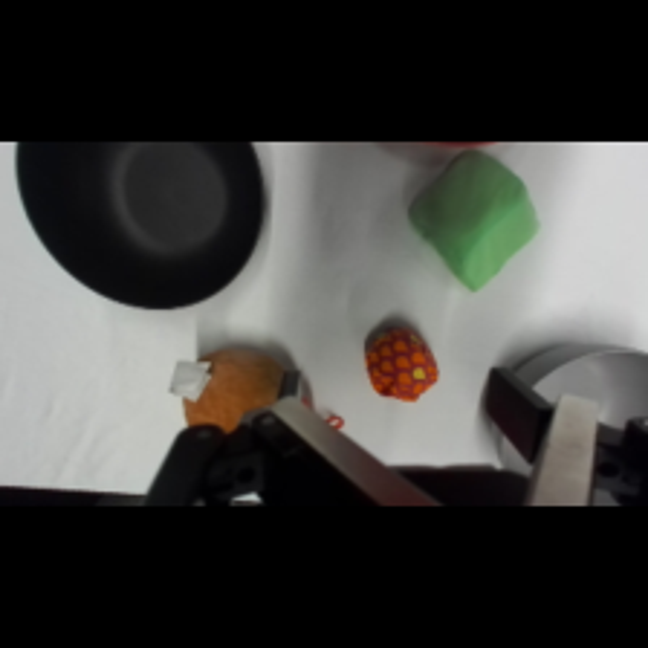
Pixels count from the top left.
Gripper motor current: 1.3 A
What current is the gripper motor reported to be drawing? 1.3 A
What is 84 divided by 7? 12
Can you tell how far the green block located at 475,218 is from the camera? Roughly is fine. It's 28 cm away.
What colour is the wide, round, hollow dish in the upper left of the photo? It is black.
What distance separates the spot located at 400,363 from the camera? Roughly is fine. 31 cm or so.
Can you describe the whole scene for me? A camera looks down at a white surface with several objects spread across it, including a dark round dish, a green block and a small patterned item. Parts of a gripper reach in from the bottom edge, near a round orange-brown object and a pale container.
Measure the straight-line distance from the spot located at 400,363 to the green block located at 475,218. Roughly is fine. I'd say 13 cm.
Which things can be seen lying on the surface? A dark bowl or pan, a green block, a small patterned item, a round orange-brown object and a pale round container.
